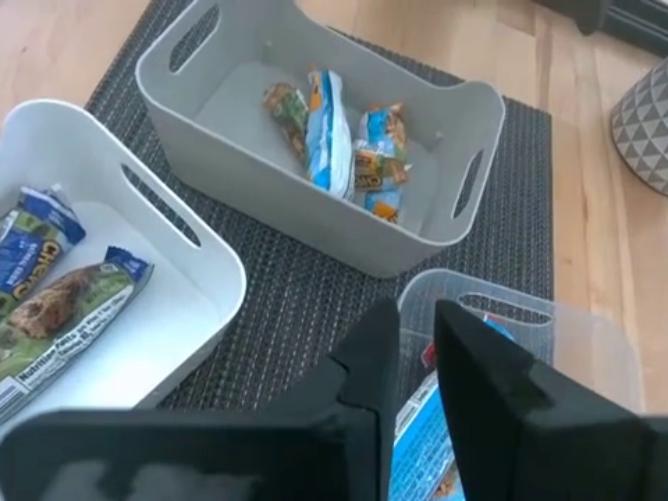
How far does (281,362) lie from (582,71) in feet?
1.427

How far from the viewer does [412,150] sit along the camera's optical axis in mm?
356

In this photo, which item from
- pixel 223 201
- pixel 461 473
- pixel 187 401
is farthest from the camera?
pixel 223 201

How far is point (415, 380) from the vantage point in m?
0.282

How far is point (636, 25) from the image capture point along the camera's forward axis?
486 mm

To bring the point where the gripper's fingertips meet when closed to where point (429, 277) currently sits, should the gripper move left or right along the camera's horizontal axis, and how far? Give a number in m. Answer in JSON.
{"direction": "right", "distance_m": 0.029}

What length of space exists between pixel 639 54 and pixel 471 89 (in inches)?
13.84

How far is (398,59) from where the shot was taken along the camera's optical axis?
39.9 cm

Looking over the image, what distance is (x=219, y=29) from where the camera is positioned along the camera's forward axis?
295 millimetres

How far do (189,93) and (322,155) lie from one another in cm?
9.6

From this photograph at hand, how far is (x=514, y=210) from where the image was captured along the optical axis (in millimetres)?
359

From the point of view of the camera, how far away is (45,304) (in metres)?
0.234

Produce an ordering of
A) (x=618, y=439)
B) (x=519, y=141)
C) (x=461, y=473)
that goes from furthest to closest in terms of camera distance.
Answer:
(x=519, y=141) → (x=461, y=473) → (x=618, y=439)

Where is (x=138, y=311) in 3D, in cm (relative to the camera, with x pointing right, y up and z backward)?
(-10.9, -3.4, -26.1)

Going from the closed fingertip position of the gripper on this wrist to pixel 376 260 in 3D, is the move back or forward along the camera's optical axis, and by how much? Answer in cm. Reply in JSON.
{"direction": "forward", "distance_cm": 16.9}

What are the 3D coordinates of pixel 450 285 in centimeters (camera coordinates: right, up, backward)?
(6.2, -1.9, -23.4)

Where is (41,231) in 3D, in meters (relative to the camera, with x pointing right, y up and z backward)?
(-0.152, 0.010, -0.245)

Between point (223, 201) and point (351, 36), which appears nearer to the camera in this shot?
point (223, 201)

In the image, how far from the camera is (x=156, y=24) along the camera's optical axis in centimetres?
35.1

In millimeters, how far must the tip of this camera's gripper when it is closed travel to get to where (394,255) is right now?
152

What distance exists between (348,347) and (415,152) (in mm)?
302

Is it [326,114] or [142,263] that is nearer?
[142,263]

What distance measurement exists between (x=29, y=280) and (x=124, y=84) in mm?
156

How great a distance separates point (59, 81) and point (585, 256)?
415mm

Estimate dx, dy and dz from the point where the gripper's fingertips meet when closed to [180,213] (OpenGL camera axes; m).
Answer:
(-0.091, 0.035, -0.107)

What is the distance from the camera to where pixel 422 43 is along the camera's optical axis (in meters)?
0.415

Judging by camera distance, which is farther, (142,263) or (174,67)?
(174,67)
